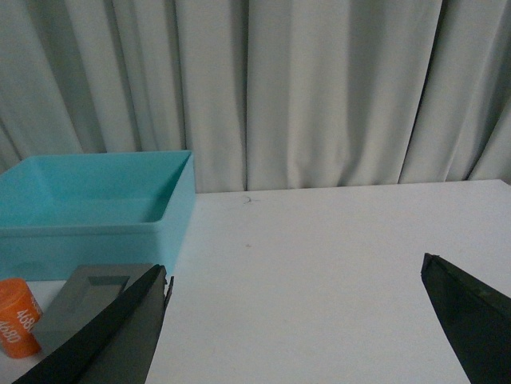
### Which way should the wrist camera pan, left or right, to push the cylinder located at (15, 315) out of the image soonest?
right

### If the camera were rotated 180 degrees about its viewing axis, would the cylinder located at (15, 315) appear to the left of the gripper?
no

